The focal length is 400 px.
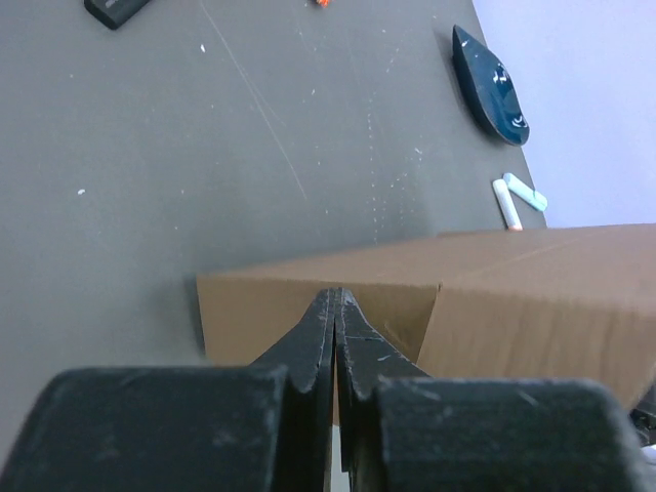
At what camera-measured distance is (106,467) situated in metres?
0.03

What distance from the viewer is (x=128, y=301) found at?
0.804 ft

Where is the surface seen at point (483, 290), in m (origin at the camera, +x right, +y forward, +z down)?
(0.049, 0.131, 0.014)

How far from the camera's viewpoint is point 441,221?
489 millimetres

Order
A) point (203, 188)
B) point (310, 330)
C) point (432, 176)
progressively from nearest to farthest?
point (310, 330) → point (203, 188) → point (432, 176)

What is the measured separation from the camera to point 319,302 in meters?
0.13

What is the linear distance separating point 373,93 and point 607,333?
1.332 ft

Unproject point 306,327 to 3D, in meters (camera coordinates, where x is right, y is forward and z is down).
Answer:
(-0.007, 0.105, 0.021)

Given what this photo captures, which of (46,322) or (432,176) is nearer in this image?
(46,322)

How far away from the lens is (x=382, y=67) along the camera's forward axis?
0.49 m

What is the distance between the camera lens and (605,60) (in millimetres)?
647

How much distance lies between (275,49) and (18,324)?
0.30 metres

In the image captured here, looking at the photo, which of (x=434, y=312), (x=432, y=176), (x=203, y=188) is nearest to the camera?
(x=434, y=312)

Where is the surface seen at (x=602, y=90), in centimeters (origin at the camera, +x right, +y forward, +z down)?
(44.5, 65.5, -25.9)

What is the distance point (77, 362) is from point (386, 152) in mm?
351

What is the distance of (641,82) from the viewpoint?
618 millimetres

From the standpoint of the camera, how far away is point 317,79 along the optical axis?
1.328 ft

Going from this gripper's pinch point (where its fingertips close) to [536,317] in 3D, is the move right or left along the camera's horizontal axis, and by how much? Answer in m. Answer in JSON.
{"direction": "right", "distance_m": 0.060}

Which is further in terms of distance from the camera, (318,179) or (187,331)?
(318,179)

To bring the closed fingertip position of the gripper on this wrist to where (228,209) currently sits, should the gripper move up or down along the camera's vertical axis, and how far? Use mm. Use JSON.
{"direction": "up", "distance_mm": 48}

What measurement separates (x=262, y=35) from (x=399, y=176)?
0.661ft

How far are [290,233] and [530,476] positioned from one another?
12.37 inches

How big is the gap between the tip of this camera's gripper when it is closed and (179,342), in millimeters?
155

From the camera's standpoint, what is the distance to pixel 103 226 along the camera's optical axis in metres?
0.25

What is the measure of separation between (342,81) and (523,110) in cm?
47.3

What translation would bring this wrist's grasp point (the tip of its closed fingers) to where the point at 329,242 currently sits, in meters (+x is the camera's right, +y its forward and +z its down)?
(-0.004, 0.214, -0.023)

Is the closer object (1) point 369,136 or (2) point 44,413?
(2) point 44,413
